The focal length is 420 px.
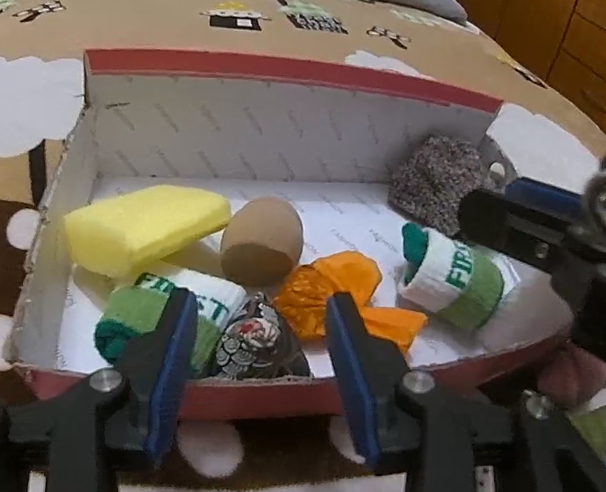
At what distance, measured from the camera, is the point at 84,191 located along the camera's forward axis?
0.219 meters

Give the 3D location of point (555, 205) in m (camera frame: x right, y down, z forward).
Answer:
(0.100, -0.013, 0.143)

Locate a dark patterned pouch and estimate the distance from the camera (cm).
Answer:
[259,342], 15.2 cm

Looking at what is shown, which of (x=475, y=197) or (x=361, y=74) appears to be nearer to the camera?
(x=475, y=197)

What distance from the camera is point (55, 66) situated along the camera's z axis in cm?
35.0

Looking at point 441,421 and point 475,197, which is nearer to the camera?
point 441,421

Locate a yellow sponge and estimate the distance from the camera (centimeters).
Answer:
(145, 227), 16.9 centimeters

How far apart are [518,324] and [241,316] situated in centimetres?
14.0

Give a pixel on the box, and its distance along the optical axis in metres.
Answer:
[206, 401], 0.142 metres

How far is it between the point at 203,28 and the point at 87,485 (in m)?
0.567

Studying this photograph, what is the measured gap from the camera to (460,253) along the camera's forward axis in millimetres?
211

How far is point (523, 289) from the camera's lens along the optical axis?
0.189 metres

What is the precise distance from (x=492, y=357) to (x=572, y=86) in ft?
5.268

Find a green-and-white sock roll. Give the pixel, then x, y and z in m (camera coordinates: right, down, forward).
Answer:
(136, 309), at (-0.063, 0.026, 0.152)

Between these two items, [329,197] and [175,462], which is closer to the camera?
[175,462]

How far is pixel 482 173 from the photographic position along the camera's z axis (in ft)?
0.861

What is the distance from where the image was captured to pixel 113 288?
19.7 centimetres

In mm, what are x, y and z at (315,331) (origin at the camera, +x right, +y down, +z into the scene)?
(6, 39, 190)

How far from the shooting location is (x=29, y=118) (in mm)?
275

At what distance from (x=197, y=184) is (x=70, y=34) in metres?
0.354

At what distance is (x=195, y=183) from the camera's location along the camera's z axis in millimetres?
265
